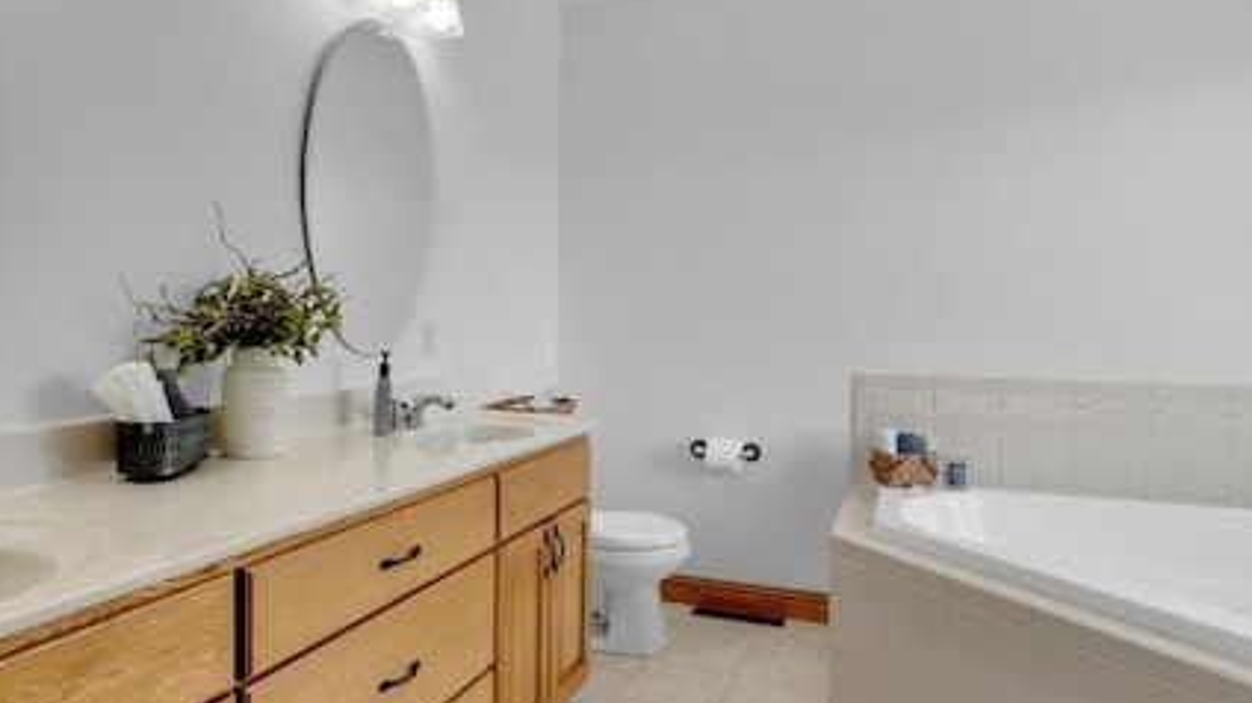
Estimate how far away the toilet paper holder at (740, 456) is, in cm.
317.2
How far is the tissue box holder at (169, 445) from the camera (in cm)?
141.4
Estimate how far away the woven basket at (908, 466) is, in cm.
273.4
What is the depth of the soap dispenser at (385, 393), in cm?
205.3
